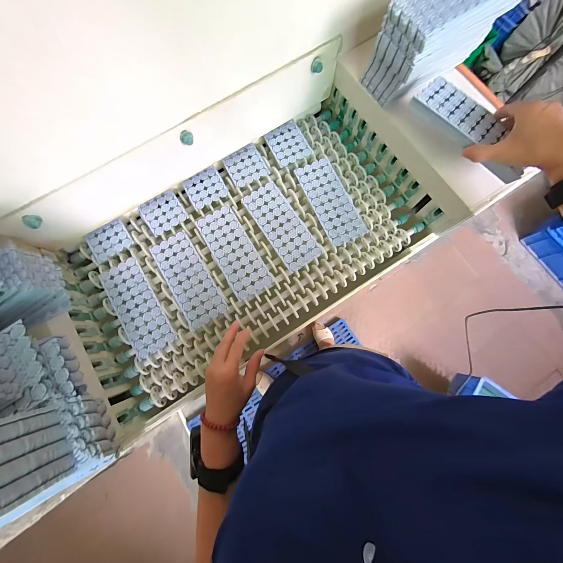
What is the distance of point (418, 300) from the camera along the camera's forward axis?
1.46 m

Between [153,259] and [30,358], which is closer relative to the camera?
[30,358]

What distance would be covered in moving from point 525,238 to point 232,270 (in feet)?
5.93

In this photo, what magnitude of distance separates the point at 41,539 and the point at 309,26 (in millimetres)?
2377

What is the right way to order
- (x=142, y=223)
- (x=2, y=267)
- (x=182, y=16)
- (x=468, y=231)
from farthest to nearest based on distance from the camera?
(x=468, y=231)
(x=142, y=223)
(x=182, y=16)
(x=2, y=267)

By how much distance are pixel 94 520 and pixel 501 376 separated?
7.564 ft

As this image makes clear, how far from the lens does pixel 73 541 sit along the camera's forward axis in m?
1.32

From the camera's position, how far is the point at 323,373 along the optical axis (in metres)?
0.34

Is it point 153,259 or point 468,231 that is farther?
point 468,231

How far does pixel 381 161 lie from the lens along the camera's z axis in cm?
55.4

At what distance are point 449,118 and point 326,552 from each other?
53.9 cm

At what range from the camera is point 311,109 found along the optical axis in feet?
1.95

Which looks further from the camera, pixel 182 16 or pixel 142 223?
pixel 142 223

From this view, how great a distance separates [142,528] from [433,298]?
2.10 metres

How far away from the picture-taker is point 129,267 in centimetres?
51.1

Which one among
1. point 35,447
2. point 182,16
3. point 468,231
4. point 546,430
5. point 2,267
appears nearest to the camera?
point 546,430

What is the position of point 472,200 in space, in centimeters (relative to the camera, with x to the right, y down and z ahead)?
(33.7, -14.3, 43.0)

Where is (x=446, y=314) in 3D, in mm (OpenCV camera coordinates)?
(979, 195, 1448)

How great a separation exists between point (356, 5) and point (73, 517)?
7.567 ft

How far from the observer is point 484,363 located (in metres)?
1.34

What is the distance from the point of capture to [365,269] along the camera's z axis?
517 mm

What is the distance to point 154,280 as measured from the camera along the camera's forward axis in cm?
52.5

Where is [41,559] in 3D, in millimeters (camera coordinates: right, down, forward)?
(-1254, 1453, 1274)
